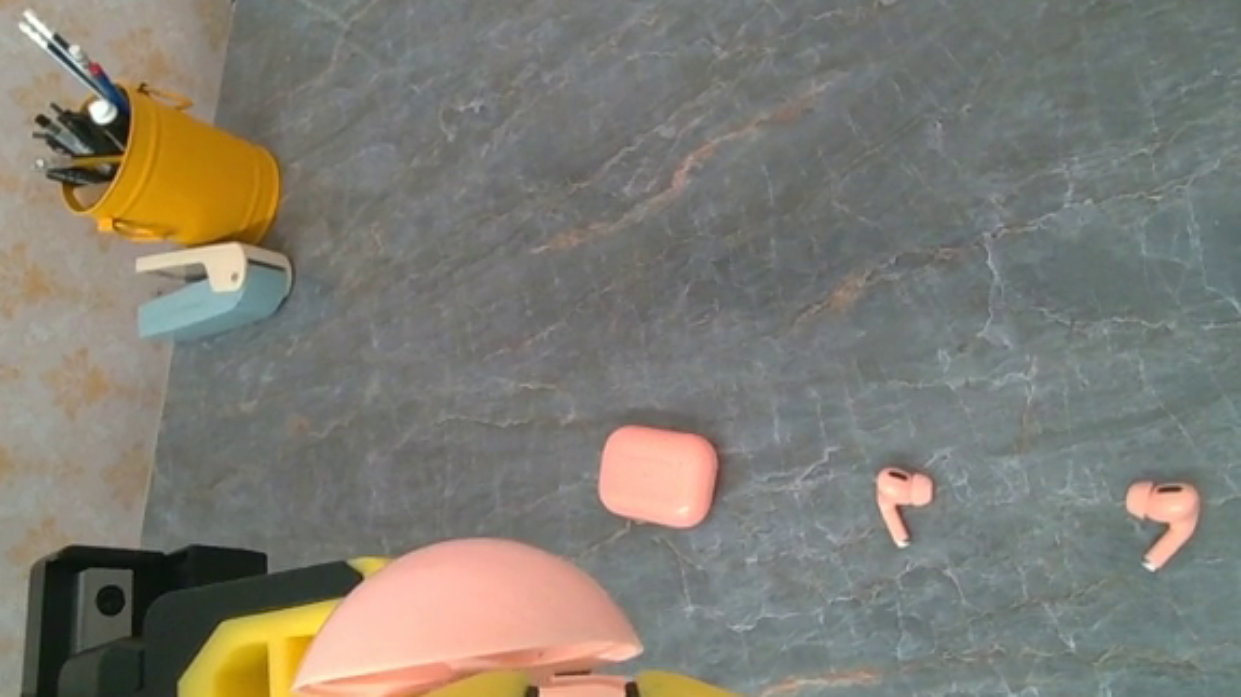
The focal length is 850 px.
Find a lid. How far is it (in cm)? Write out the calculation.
Pixel: (458, 609)
Edges: (318, 634), (607, 593)
Span in the image = √((607 - 318)² + (634 - 593)²) = 292 px
Physical span ≈ 3.8 cm
Distance from the camera = focal length × physical span / span in the image = 850 × 3.8 / 292 = 11.1 cm
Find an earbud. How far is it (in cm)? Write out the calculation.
Pixel: (1173, 501)
Edges: (1163, 484), (1163, 564)
Span in the image = 564 - 484 = 80 px
Physical span ≈ 2.9 cm
Distance from the camera = focal length × physical span / span in the image = 850 × 2.9 / 80 = 30.8 cm
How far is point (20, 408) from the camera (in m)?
0.661
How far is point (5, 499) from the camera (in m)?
0.655
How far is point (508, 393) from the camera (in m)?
0.483
